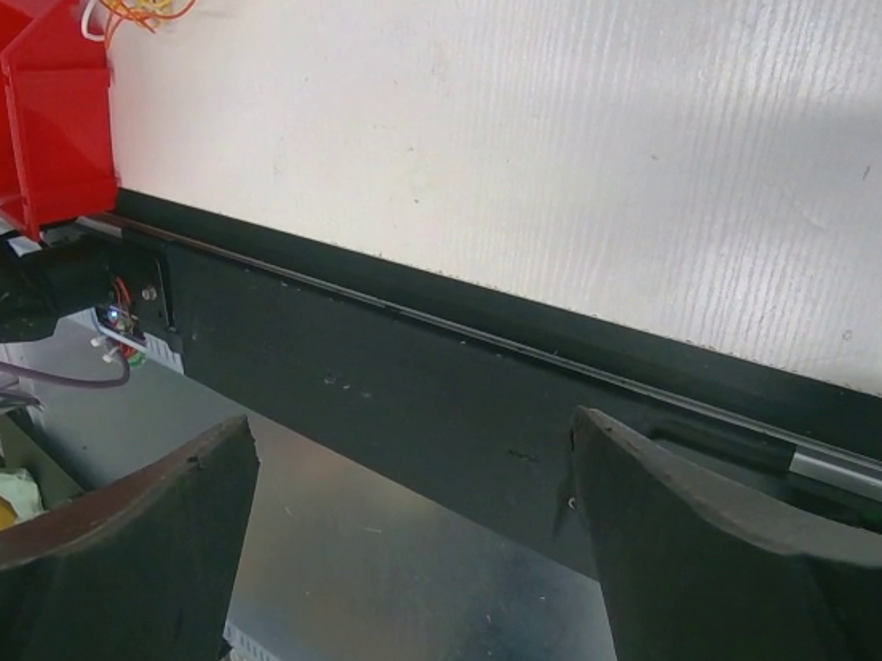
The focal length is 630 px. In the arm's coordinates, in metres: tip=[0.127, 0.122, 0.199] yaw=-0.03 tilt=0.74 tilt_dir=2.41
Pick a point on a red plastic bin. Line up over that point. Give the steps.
Red plastic bin: at (21, 85)
Going straight down, the gripper lands at: (651, 244)
Error right in the picture: about -0.421 m
Error up in the picture: about 0.065 m
Picture right, in the arm's axes = (cos(yaw), sin(yaw)) = (cos(-0.03), sin(-0.03)) = (1.000, -0.030)
Picture up, in the arm's axes = (-sin(yaw), cos(yaw)) = (0.030, 1.000)
Move = error right * picture right + error up * picture up = -0.421 * (1.000, -0.030) + 0.065 * (0.030, 1.000) = (-0.419, 0.078) m
New position = tip + move = (0.127, 0.122) + (-0.419, 0.078) = (-0.292, 0.200) m
Length of the move = sqrt((-0.419)^2 + 0.078^2) = 0.426 m
Already lined up (within 0.02 m)? 0.426 >= 0.02, so no
